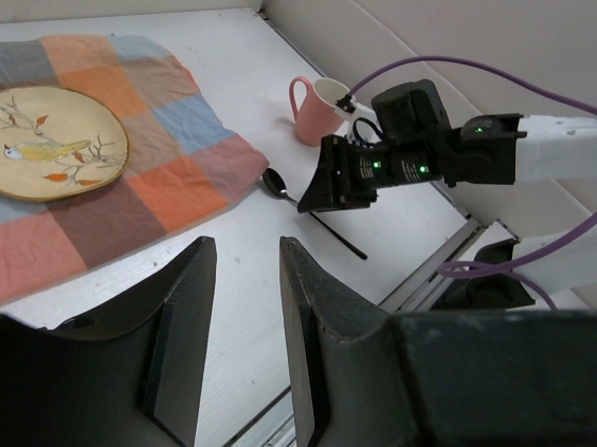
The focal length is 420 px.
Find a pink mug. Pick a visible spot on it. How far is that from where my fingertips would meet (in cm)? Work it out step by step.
Where the fingertips would meet: pixel (245, 244), depth ≈ 14.9 cm
Pink mug: pixel (315, 118), depth ≈ 70.1 cm
Forward = object depth - fingertip depth = 70.1 - 14.9 = 55.2 cm
Right of the fingertips ≈ 9.8 cm
Down from the fingertips ≈ -15.3 cm
Total distance = √(forward² + right² + down²) = √(55.2² + 9.8² + (-15.3)²) = 58.1 cm
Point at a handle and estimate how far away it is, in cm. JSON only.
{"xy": [299, 79], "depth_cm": 72.2}
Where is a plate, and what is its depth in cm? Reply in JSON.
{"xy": [40, 143], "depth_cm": 53.2}
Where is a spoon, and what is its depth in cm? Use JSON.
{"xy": [275, 185], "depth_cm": 64.2}
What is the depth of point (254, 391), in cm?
45.4
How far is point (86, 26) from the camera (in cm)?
72.7
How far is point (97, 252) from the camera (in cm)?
47.4
